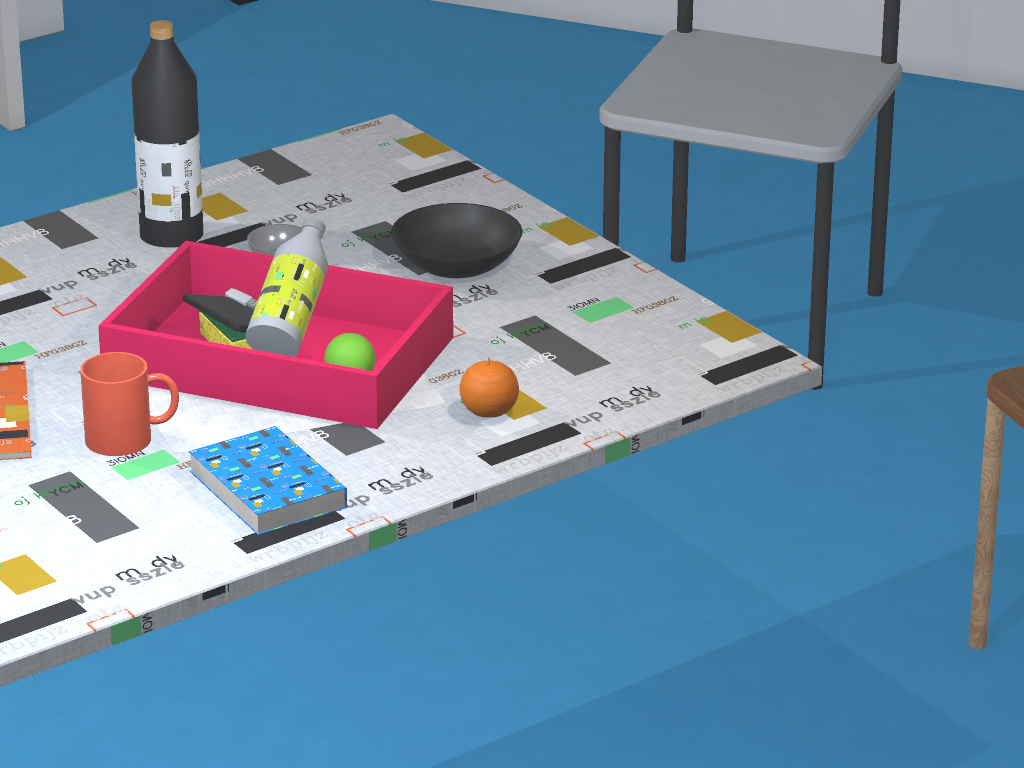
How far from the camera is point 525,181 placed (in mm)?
6693

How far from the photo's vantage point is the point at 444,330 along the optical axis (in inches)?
174.68

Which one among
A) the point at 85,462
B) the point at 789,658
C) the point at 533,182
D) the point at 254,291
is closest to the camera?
the point at 85,462

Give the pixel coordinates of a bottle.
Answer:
[289,292]

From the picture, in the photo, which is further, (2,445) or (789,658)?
(789,658)

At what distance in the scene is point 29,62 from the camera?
7199 millimetres

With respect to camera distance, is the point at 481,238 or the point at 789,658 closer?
the point at 481,238

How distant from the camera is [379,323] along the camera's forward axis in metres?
4.493

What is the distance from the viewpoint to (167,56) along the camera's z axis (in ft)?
15.074

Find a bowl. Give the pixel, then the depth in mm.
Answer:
(456, 238), 4705 mm

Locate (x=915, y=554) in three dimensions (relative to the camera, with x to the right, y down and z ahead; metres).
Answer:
(0.643, 0.272, 5.474)

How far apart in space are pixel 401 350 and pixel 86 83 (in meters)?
2.963

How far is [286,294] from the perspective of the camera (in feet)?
14.084

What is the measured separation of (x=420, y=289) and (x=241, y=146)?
2448 mm

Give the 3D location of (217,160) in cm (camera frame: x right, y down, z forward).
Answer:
(-58.1, -44.1, 677.4)

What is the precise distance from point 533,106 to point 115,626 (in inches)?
129.30

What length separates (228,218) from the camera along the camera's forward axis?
4.786m

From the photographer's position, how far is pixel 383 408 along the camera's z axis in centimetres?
426.9

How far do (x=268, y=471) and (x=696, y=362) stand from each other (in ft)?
2.050
